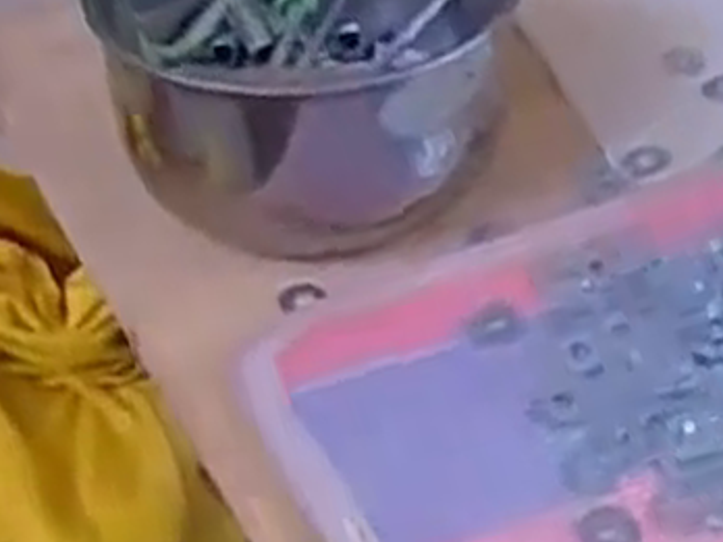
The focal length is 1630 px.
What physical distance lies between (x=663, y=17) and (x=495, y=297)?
0.18 m

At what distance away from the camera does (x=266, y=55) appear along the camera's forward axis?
656 mm

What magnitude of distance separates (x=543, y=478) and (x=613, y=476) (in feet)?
0.08

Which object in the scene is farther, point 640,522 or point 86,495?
point 86,495

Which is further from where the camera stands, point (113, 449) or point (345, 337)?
point (113, 449)

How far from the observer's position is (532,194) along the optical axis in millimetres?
641

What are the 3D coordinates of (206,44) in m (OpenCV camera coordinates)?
(-0.063, -0.092, 0.661)

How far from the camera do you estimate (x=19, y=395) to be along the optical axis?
0.68 m

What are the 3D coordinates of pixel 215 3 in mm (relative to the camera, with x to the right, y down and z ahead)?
(-60, -110, 667)

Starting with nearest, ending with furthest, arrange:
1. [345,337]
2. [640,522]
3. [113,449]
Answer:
[640,522], [345,337], [113,449]

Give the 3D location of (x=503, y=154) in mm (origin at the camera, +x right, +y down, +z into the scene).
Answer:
(58, -47, 659)

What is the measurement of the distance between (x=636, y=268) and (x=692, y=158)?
0.09 m

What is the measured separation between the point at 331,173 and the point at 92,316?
129mm

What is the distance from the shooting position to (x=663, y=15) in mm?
700

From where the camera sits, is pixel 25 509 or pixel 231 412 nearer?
pixel 231 412

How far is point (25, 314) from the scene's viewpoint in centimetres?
66.1

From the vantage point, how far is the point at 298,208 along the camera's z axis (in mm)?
586

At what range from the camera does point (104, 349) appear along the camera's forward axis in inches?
25.95

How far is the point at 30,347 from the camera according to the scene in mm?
661

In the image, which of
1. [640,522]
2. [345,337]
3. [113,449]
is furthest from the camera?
[113,449]

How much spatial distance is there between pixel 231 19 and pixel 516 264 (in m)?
0.16

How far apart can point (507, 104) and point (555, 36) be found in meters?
0.04

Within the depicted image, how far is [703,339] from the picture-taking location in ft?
1.88
